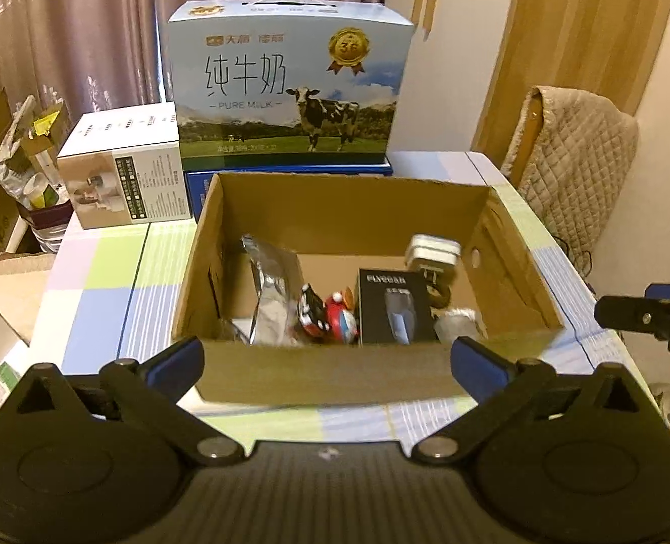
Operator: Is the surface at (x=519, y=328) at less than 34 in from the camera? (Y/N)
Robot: Y
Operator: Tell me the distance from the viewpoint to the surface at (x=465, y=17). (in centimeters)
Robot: 66.8 cm
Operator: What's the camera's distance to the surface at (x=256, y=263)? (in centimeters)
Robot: 38.9 cm
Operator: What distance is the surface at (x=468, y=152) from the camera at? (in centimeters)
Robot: 74.0 cm
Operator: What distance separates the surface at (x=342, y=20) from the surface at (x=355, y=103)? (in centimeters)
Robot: 10.7 cm
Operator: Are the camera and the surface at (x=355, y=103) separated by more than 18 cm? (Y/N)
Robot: Y
